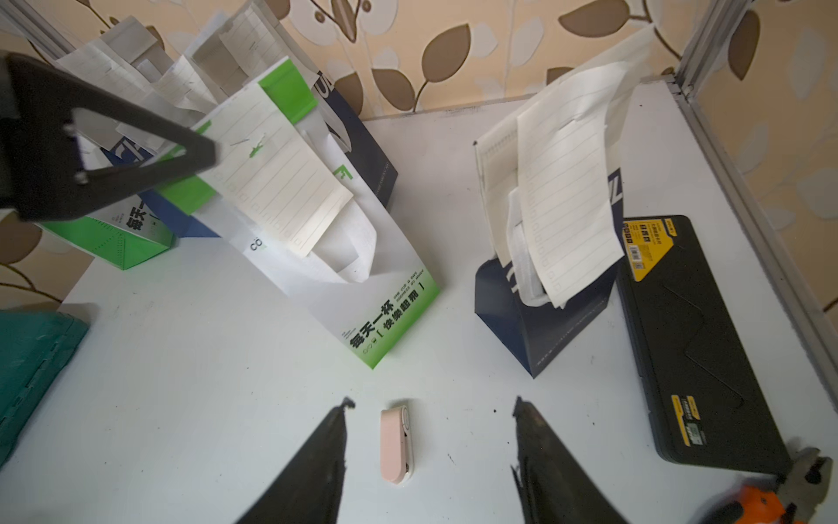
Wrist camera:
> am i left of the black case @ [691, 357]
Answer yes or no.
yes
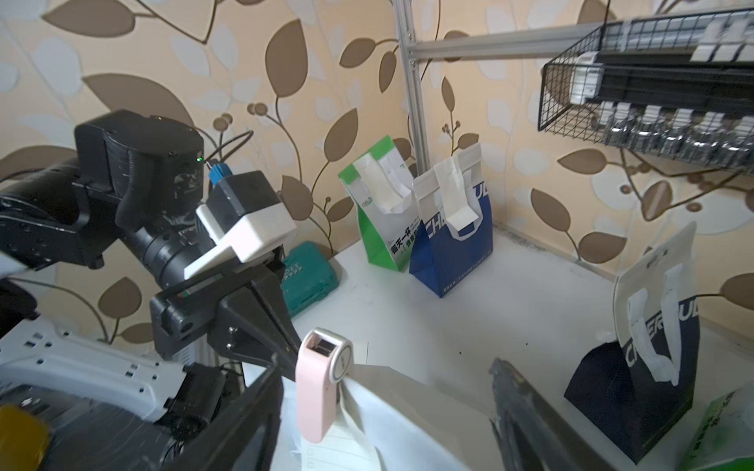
> am i left of the pink stapler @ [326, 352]
Answer yes or no.
no
